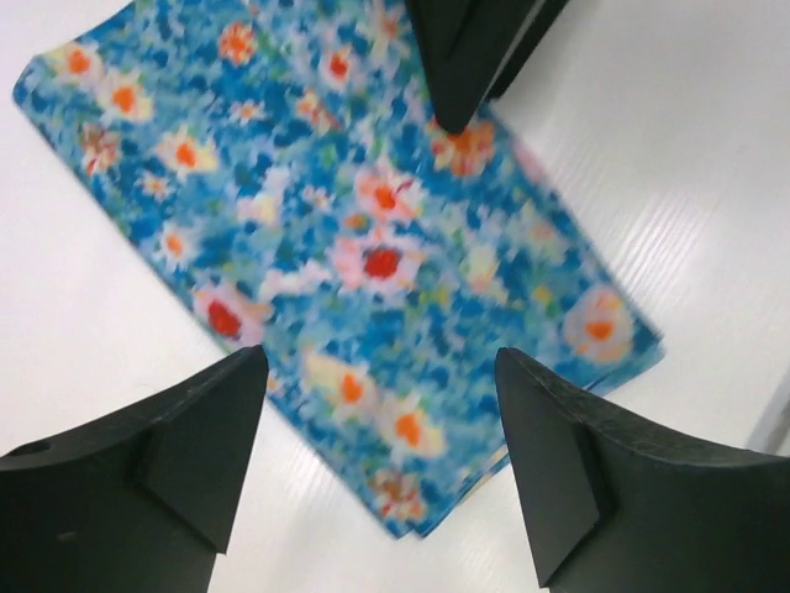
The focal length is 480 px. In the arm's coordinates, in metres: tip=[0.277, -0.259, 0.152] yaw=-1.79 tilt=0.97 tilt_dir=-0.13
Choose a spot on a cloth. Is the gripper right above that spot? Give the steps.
Cloth: pixel (262, 145)
Spot straight below the gripper: (417, 348)
Gap right in the picture: about -0.091 m
Gap up in the picture: about 0.120 m
Picture right, in the arm's axes = (cos(yaw), sin(yaw)) = (cos(-1.79), sin(-1.79)) = (-0.217, -0.976)
Picture up, in the arm's axes = (-sin(yaw), cos(yaw)) = (0.976, -0.217)
Move = gap right * picture right + gap up * picture up = -0.091 * (-0.217, -0.976) + 0.120 * (0.976, -0.217) = (0.137, 0.063) m
Goal = tip + move = (0.277, -0.259) + (0.137, 0.063) = (0.414, -0.196) m
Length of the move = sqrt(0.137^2 + 0.063^2) = 0.151 m
Lined up (within 0.02 m)? 0.151 >= 0.02, so no
